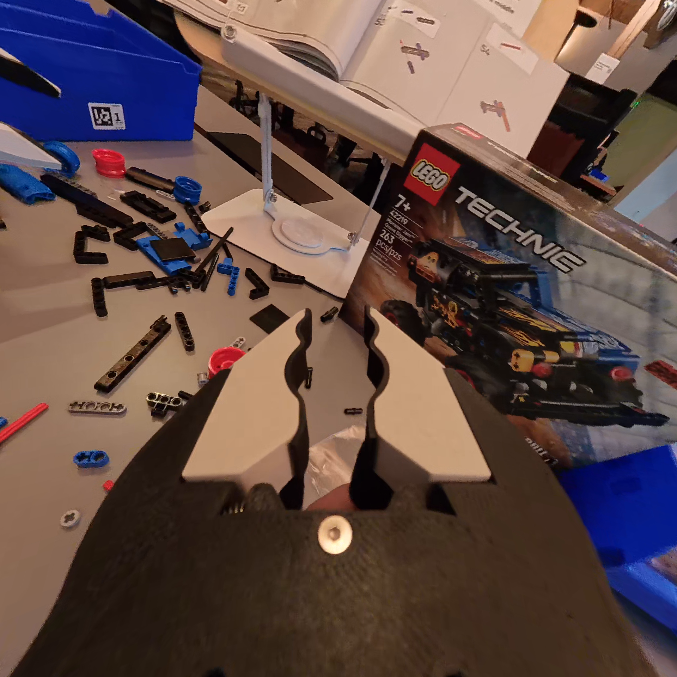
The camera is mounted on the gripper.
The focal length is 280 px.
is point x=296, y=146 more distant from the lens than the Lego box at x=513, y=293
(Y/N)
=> Y.
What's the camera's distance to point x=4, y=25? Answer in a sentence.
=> I'd say 38.5cm.
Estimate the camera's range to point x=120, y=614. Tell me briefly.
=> Somewhere near 4.1cm.
